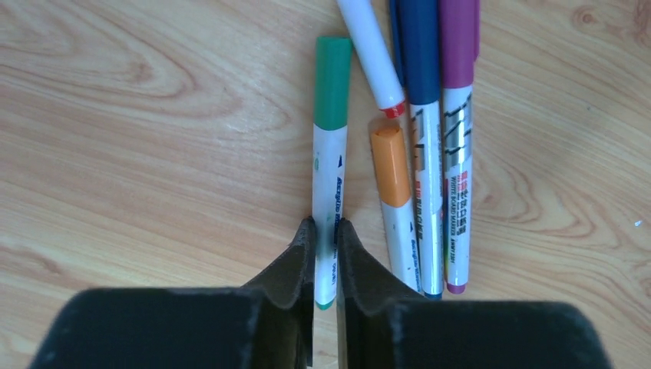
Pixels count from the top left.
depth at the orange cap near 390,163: 12.7 cm
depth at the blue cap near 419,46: 10.7 cm
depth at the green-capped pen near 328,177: 12.8 cm
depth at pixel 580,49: 11.7 cm
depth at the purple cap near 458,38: 10.5 cm
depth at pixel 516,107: 12.7 cm
